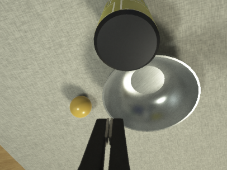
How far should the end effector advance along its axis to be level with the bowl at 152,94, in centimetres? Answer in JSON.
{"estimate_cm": 21.6}

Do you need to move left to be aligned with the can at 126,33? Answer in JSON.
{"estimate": false}

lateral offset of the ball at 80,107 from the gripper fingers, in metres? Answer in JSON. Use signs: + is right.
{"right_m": -0.074}

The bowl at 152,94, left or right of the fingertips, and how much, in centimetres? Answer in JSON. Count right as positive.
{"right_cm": 6.4}

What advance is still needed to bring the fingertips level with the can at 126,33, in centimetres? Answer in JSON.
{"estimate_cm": 10.9}

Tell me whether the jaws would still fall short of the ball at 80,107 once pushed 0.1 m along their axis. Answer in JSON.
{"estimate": true}

